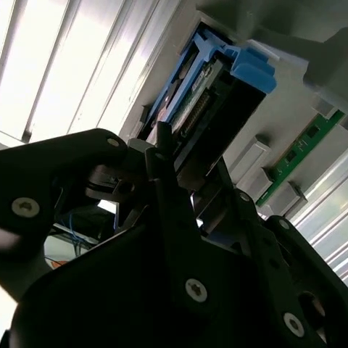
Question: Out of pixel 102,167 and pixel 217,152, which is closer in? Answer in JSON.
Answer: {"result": "pixel 102,167"}

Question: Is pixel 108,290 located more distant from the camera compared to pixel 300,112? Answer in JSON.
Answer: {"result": false}

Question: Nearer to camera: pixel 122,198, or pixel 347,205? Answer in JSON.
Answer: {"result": "pixel 122,198"}

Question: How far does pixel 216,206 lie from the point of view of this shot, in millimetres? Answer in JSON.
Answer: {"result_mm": 126}

